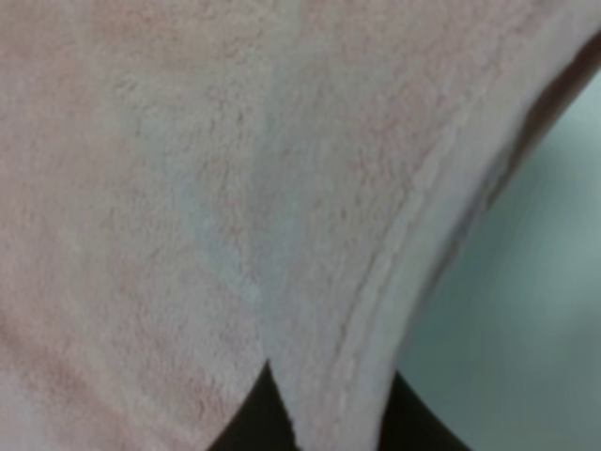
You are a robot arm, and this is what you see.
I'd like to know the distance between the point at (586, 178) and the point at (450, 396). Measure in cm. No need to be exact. 11cm
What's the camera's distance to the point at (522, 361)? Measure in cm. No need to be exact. 25cm
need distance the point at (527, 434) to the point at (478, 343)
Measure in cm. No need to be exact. 5cm
